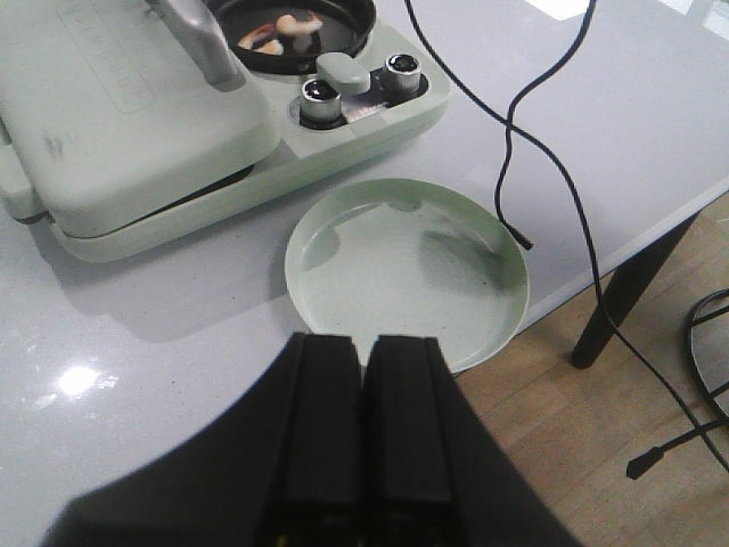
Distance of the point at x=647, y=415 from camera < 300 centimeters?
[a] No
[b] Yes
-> [b] Yes
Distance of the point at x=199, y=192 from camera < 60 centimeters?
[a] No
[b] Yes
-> [b] Yes
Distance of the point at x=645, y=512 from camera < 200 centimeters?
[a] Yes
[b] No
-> [a] Yes
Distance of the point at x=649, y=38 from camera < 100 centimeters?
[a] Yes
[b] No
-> [a] Yes
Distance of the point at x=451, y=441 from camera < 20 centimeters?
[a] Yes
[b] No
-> [a] Yes
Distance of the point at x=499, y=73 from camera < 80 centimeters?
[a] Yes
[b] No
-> [a] Yes
